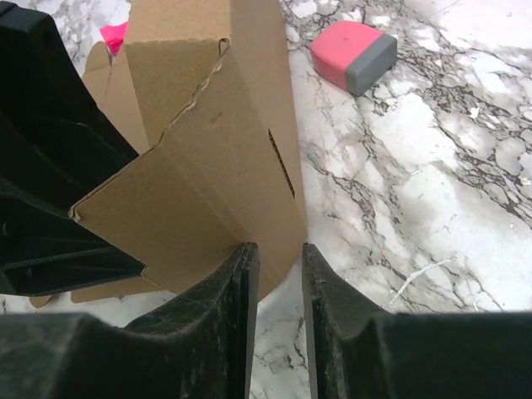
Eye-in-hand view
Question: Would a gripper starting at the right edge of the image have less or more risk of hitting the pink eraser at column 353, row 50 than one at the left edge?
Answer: More

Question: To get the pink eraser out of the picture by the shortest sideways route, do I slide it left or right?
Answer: Right

